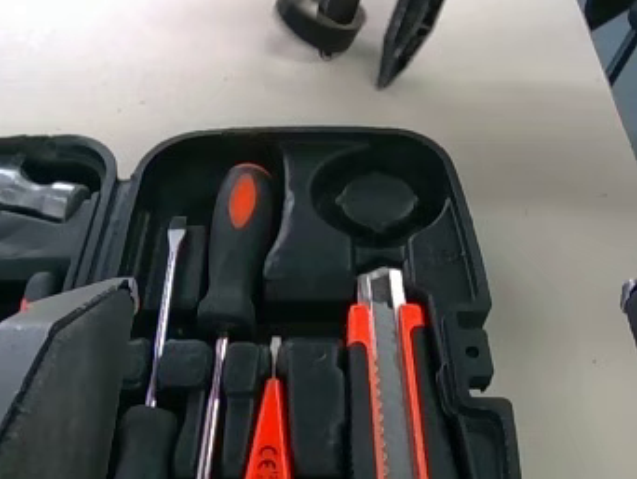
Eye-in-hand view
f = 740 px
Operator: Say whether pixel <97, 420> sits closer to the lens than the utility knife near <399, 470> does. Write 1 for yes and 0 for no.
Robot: 1
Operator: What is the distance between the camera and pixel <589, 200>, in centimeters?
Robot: Depth: 34.1 cm.
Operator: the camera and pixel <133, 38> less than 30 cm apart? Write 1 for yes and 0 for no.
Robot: 0
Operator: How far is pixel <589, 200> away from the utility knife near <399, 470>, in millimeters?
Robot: It comes to 175 mm.
